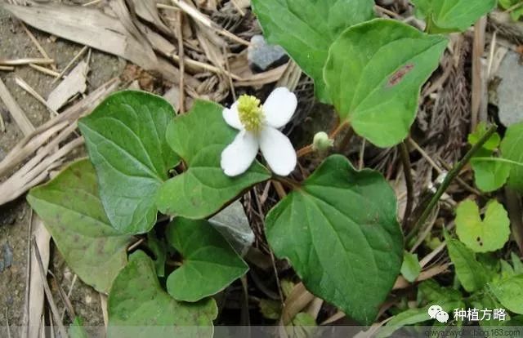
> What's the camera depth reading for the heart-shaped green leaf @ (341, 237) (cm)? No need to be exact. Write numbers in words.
Thirty-one centimetres.
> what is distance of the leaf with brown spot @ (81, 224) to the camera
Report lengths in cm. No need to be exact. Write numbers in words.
Thirty-five centimetres.
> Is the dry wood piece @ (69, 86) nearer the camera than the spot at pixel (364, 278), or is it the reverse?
The spot at pixel (364, 278).
